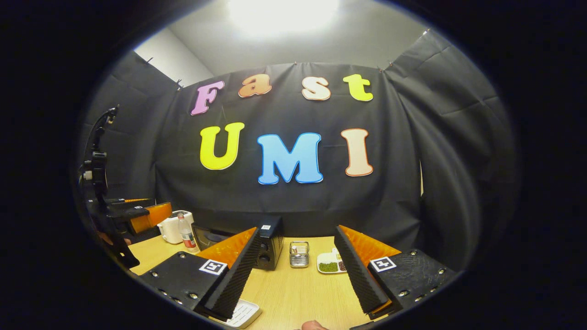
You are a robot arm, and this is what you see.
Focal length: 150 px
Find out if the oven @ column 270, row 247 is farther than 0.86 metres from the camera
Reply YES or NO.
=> NO
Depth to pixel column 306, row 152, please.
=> 0.755 metres
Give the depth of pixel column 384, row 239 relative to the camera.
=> 0.637 metres
